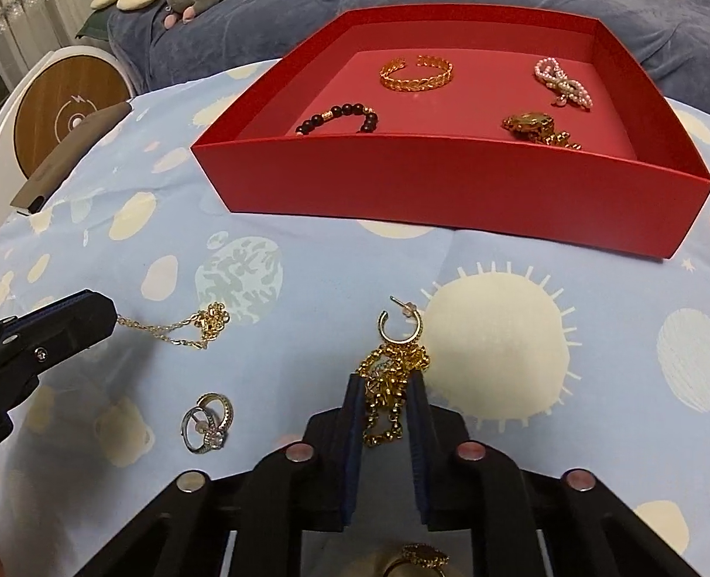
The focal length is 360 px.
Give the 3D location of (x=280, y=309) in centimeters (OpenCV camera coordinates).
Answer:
(-3.3, 0.9, 15.5)

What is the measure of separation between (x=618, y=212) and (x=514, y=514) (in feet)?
0.397

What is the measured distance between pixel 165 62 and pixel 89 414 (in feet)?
3.653

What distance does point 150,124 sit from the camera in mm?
331

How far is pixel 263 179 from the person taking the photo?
16.8 cm

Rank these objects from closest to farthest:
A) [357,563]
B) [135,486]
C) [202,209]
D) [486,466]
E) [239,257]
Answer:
[486,466] → [357,563] → [135,486] → [239,257] → [202,209]

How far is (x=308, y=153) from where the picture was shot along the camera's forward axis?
0.145 meters

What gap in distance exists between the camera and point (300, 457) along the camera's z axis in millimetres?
75

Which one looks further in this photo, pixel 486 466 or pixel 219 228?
pixel 219 228

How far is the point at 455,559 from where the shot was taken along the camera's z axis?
88 millimetres

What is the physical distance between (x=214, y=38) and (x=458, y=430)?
104.7 centimetres

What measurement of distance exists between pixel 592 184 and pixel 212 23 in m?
1.041

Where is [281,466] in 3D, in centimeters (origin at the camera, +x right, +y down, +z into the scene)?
(-1.7, 3.9, 7.2)

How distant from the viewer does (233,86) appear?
324 millimetres

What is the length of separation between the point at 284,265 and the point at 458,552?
0.457 ft

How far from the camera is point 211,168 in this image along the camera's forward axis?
0.562 ft

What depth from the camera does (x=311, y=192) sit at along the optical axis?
166mm

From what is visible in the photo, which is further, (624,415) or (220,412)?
(220,412)

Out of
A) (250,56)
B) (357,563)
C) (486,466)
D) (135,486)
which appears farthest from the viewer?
(250,56)

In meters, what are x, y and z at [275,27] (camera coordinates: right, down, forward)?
(-0.202, -0.615, 0.677)

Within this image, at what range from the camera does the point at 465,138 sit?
11.6cm

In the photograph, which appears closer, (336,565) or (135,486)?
(336,565)

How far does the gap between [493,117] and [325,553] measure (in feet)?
0.811
